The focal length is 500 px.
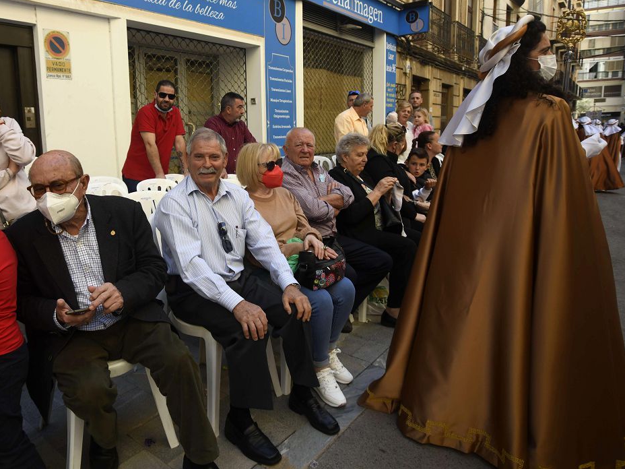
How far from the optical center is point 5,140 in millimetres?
3032

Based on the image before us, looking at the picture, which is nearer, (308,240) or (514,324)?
(514,324)

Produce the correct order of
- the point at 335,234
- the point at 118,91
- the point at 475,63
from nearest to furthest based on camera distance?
the point at 335,234 < the point at 118,91 < the point at 475,63

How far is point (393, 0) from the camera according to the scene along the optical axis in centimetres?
1082

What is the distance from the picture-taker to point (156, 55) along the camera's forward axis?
6.66m

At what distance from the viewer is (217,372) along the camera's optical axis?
2541 millimetres

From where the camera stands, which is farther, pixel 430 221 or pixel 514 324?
pixel 430 221

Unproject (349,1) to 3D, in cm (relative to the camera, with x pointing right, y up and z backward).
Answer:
(69, 439, -943)

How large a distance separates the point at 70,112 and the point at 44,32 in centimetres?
77

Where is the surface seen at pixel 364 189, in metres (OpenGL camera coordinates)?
(0.42, 0.37, -4.02)

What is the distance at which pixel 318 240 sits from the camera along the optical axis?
128 inches

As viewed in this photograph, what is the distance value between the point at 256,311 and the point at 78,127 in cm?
386

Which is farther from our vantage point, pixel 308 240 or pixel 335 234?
pixel 335 234

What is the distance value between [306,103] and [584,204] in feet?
25.7

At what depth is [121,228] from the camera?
7.87ft

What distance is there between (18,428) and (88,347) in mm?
394

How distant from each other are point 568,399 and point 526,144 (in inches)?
43.2

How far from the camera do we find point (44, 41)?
4.84m

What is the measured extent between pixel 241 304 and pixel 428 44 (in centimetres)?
1297

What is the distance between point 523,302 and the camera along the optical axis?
2.17 m

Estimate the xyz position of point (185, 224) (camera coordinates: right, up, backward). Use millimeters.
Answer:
(-653, 50, -2574)

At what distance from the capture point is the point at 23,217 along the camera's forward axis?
2200 mm

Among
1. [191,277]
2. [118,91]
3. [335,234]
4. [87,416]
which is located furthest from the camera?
[118,91]
